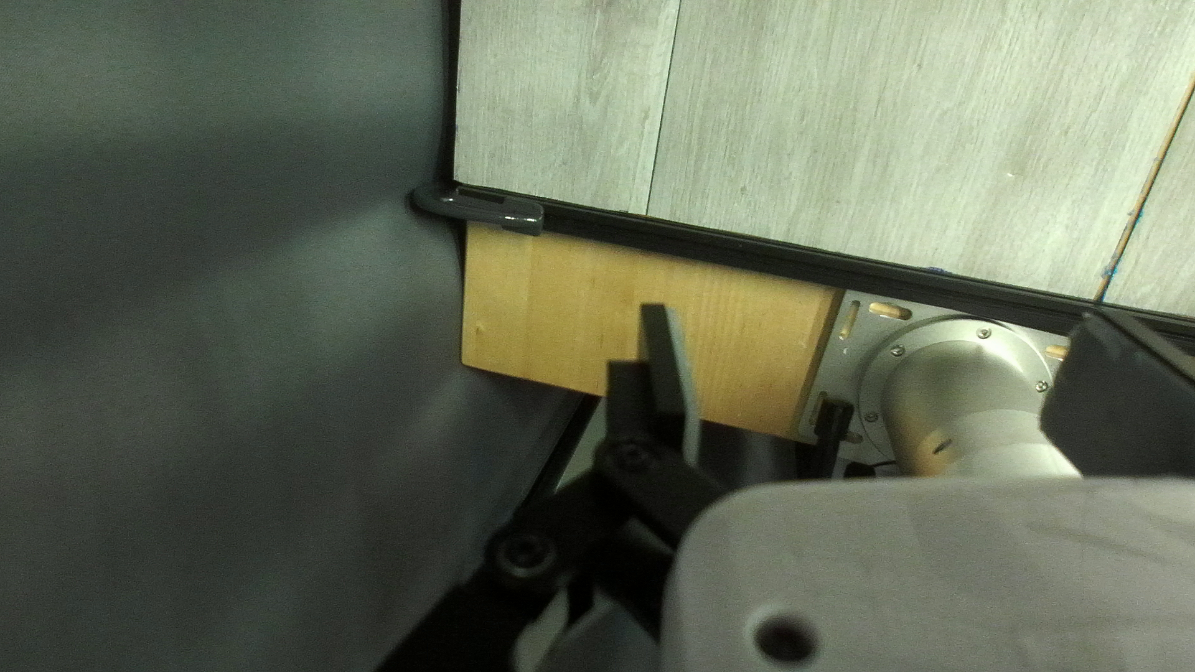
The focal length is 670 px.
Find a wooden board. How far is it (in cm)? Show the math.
Position in the image: (557, 288)
Edges: (466, 288), (816, 364)
Span in pixels = sqrt((816 - 466)^2 + (364 - 288)^2) = 358 px
Actual span ≈ 28.9 cm
Depth = focal length * actual span / span in pixels = 670 * 28.9 / 358 = 54.1 cm
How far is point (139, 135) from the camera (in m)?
0.30
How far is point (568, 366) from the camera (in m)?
0.57
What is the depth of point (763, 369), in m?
0.52
